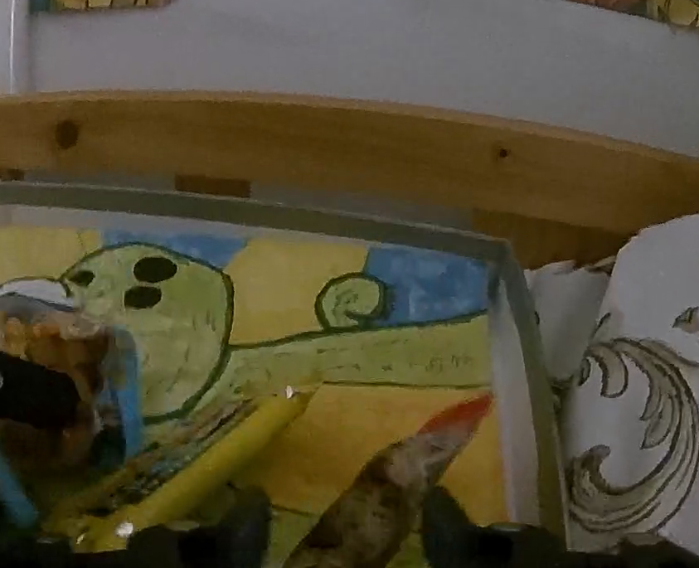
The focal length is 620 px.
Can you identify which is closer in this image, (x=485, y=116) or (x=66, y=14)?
(x=485, y=116)

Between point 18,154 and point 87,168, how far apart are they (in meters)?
0.061

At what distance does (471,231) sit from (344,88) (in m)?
0.141

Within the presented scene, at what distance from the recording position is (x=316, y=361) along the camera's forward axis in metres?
0.284

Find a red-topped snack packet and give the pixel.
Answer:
(381, 511)

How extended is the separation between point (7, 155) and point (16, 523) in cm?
30.9

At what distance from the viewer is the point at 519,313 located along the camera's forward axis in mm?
290

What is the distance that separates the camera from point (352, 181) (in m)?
0.371

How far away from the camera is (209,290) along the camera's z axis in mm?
318

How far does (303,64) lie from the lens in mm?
420

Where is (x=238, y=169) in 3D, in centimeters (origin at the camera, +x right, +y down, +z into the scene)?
(-6.9, -7.2, 38.1)

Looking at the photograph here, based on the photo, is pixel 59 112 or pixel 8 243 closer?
pixel 8 243

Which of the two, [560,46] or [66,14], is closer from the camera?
[560,46]

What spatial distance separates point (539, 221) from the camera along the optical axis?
0.357 m

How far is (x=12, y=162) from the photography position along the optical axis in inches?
15.74

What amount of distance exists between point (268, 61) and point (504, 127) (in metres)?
0.179

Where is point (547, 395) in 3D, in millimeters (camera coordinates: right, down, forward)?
(79, 43, 234)

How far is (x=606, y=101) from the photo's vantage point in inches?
15.44
